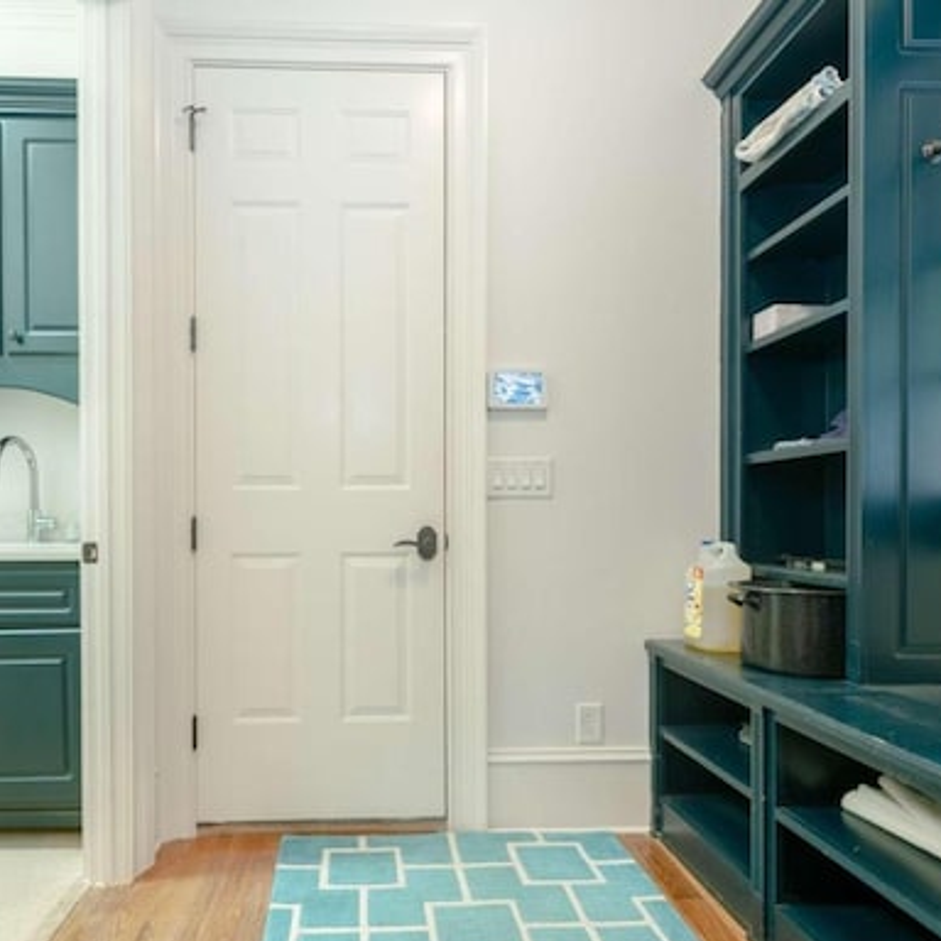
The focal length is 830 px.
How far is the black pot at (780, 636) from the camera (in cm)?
196.7
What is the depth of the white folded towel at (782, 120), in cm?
218.5
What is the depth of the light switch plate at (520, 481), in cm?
261.7
